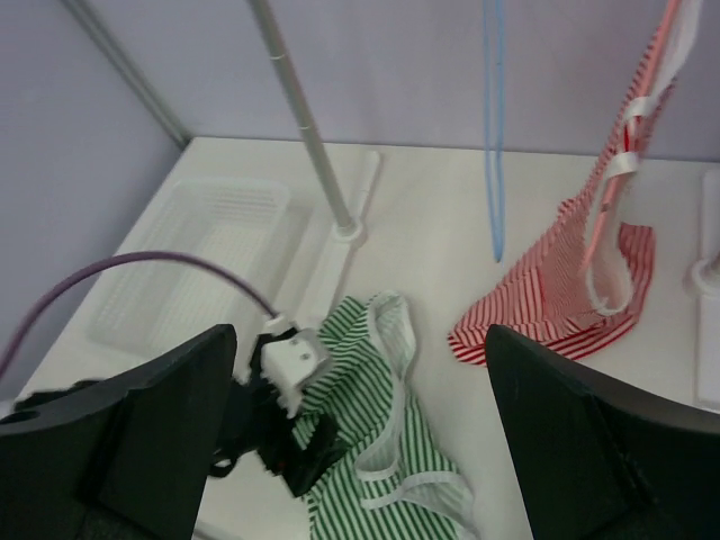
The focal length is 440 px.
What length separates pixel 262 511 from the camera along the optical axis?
57.0 centimetres

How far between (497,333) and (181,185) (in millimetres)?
784

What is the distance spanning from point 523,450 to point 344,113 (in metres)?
0.80

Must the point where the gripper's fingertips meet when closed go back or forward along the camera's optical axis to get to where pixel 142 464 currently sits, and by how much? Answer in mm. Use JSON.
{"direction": "back", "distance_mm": 62}

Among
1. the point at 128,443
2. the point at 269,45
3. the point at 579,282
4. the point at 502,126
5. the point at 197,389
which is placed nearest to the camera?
the point at 128,443

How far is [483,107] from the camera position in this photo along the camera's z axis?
719 millimetres

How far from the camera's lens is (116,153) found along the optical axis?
919 millimetres

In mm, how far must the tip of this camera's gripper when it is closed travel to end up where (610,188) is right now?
217

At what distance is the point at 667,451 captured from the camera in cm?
6.1

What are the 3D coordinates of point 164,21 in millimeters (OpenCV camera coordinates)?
(-354, -449, 772)

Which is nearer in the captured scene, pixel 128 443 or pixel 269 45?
pixel 128 443

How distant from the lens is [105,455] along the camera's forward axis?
0.244 ft

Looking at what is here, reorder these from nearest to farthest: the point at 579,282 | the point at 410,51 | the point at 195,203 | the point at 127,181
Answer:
1. the point at 579,282
2. the point at 410,51
3. the point at 195,203
4. the point at 127,181

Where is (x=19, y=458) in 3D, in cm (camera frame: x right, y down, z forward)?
(-4.4, 2.4, 5.6)

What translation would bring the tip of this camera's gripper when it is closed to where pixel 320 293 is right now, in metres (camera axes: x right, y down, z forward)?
(-0.069, 0.009, 0.553)

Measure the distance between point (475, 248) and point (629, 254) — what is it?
0.697 feet

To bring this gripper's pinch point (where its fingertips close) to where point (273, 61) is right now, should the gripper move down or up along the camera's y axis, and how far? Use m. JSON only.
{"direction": "up", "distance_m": 0.250}

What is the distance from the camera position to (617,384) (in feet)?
0.30

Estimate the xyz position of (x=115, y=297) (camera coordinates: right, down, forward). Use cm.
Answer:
(-41.0, 3.7, 71.9)

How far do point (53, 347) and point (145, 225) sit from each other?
286 mm

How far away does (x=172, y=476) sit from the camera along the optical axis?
100mm

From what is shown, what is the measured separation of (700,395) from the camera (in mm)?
496

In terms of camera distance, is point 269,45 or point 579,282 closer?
point 579,282

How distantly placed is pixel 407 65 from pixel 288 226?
33.7 centimetres

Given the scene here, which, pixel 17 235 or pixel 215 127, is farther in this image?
pixel 215 127

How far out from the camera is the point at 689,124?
0.63 m

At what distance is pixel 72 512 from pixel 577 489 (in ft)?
0.29
